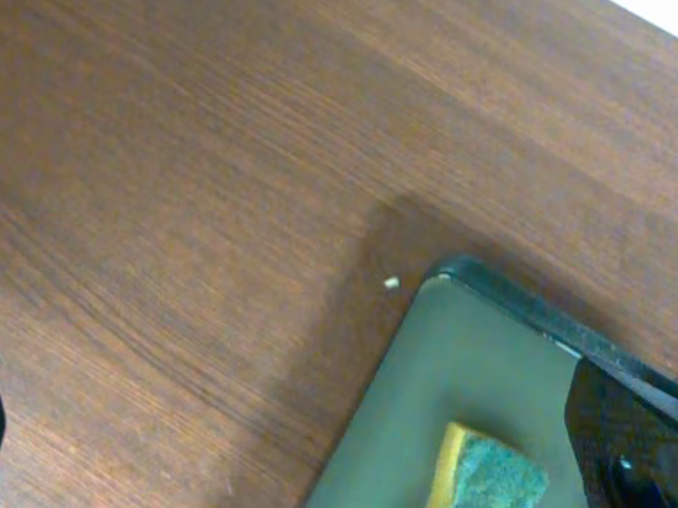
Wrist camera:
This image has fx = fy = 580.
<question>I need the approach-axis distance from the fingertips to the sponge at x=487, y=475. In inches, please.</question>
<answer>5.8 in</answer>
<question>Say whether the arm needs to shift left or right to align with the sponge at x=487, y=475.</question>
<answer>right</answer>
